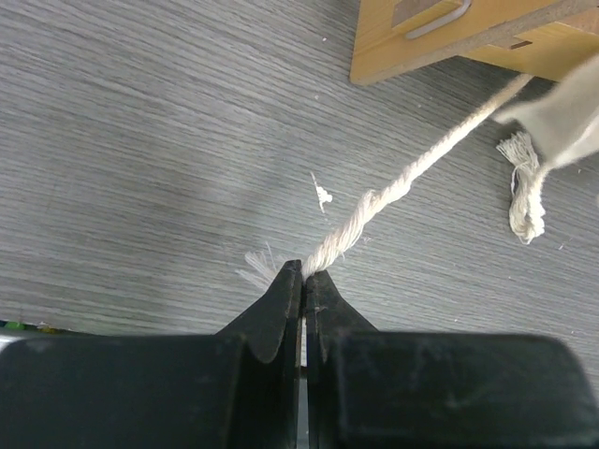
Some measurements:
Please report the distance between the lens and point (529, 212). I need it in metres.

It's about 0.267 m away.

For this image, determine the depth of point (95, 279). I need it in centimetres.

19.7 cm, roughly.

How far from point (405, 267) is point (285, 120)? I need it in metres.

I get 0.115 m.

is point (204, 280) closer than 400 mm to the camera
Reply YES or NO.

YES.

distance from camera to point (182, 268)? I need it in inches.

Approximately 8.2 in.

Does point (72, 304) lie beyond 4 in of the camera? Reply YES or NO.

YES.

